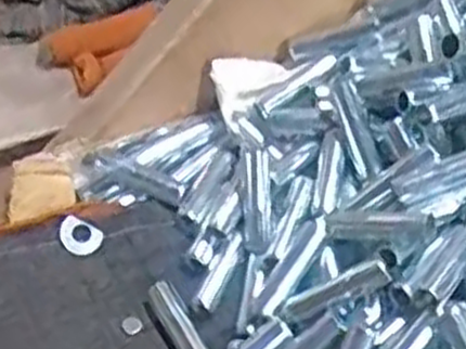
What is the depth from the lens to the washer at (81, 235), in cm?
37.9
